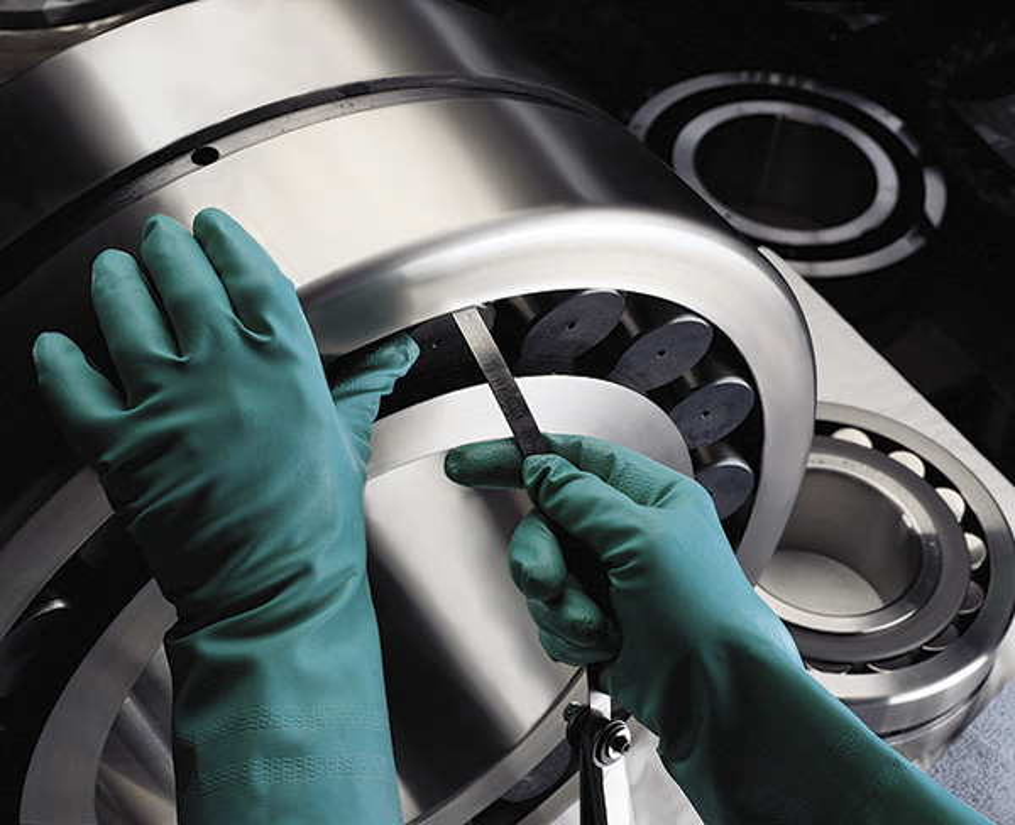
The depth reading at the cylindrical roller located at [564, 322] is 80 centimeters.
